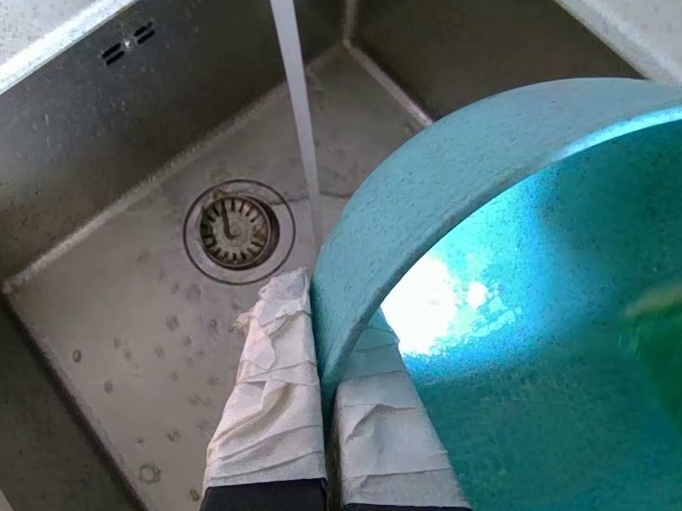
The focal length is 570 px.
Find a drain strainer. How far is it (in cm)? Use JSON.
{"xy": [239, 226], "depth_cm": 57.4}
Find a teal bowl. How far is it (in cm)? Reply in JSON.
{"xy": [593, 187], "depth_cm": 13.7}
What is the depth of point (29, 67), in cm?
41.7
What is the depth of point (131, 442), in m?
0.530
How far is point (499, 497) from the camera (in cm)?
14.9
